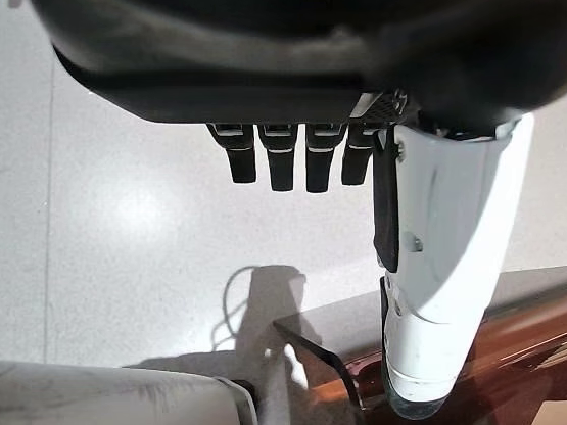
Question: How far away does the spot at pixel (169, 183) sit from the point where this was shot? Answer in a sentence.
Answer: In camera coordinates, the spot at pixel (169, 183) has a depth of 643 mm.

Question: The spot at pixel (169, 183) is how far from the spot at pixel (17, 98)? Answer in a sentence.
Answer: In the real scene, the spot at pixel (17, 98) and the spot at pixel (169, 183) are separated by 358 mm, point to point.

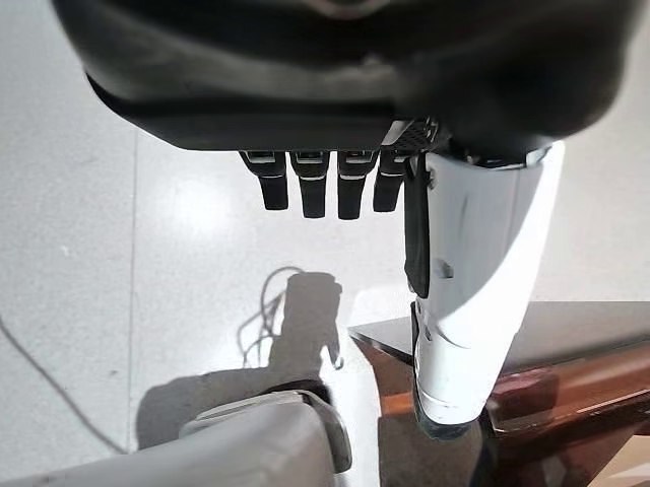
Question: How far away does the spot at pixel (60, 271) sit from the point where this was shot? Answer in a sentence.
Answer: In camera coordinates, the spot at pixel (60, 271) has a depth of 540 mm.

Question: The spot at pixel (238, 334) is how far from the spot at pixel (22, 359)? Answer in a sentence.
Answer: In the real scene, the spot at pixel (22, 359) and the spot at pixel (238, 334) are separated by 314 mm, point to point.

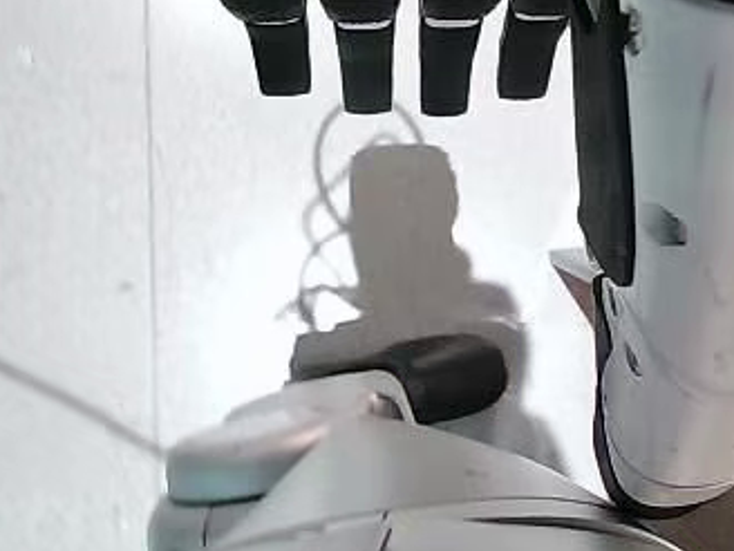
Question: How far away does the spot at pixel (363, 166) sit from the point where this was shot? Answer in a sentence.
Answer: In camera coordinates, the spot at pixel (363, 166) has a depth of 621 mm.

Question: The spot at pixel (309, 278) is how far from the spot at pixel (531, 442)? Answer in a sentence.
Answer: In the real scene, the spot at pixel (531, 442) and the spot at pixel (309, 278) are separated by 225 mm, point to point.

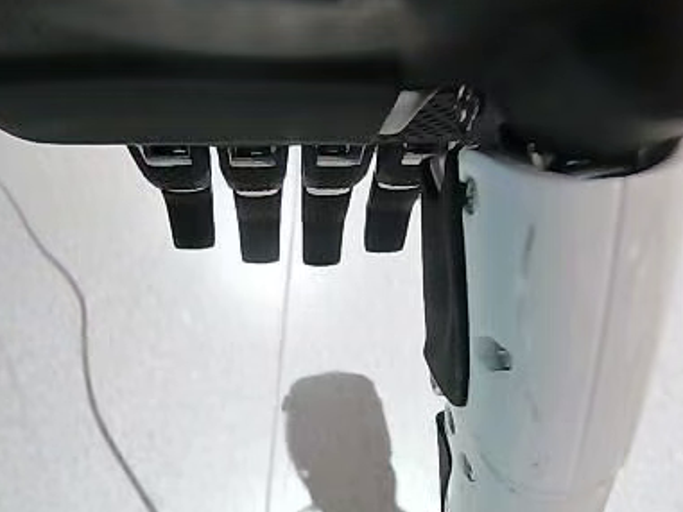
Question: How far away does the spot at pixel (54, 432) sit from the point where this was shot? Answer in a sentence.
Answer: In camera coordinates, the spot at pixel (54, 432) has a depth of 563 mm.

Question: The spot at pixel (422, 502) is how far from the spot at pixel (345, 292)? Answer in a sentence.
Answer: In the real scene, the spot at pixel (345, 292) and the spot at pixel (422, 502) are separated by 219 mm, point to point.

